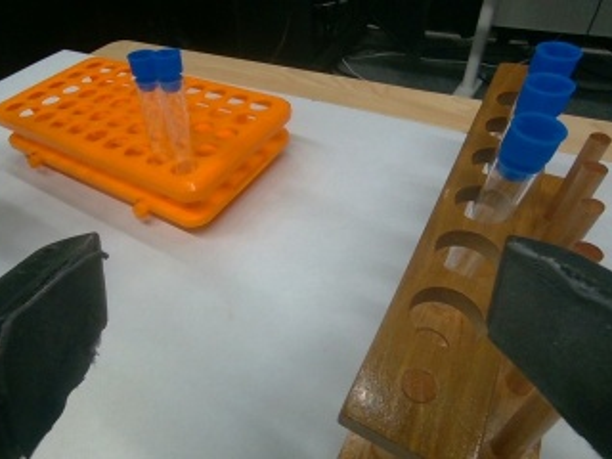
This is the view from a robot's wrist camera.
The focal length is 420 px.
Operator: How wide does the hand have to open to take the blue cap @ <536, 131>?
Robot: ~1.5 cm
Operator: When you look at this photo, can you tell me which of the two, the blue cap @ <536, 131> or the orange rack @ <73, 119>, is positioned farther away from the camera that took it?
Robot: The orange rack
Operator: how far is the blue cap @ <536, 131> from the orange rack @ <73, 119> in real life
Robot: ~31.4 cm
